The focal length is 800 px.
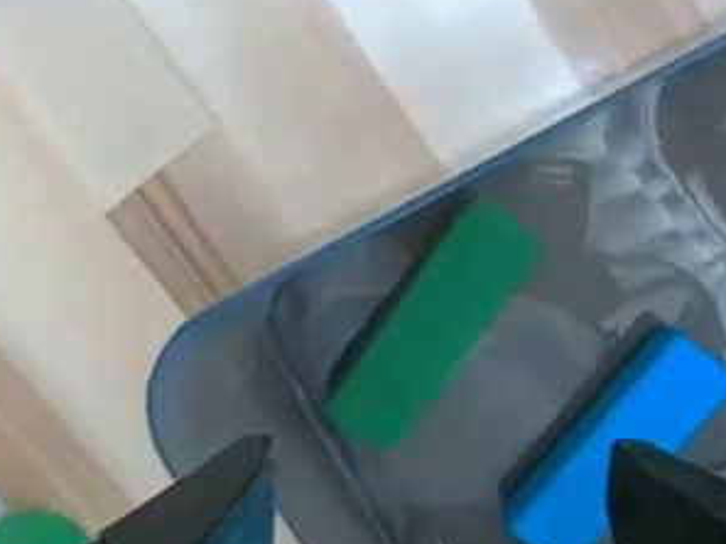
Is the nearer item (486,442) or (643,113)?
(643,113)

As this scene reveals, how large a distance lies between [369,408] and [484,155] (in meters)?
0.078

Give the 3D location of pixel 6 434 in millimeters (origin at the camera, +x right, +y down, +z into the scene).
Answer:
(-113, 52, 249)

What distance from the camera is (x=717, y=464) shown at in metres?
0.242

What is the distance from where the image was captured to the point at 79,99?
227 millimetres

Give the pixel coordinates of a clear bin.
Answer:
[607, 356]

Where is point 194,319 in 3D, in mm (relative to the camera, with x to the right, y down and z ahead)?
(-50, 15, 239)

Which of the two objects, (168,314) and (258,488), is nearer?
(258,488)

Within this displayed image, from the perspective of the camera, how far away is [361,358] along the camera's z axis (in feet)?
0.738

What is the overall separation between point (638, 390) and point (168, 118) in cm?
15.2

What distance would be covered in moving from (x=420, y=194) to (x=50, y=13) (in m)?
0.112

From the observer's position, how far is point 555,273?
0.232m

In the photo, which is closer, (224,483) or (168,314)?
(224,483)

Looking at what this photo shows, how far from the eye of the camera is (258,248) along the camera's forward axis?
234mm

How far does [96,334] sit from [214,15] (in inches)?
3.89

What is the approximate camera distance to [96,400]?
245 millimetres

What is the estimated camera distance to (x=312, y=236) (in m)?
0.232

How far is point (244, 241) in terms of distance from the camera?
0.233 m
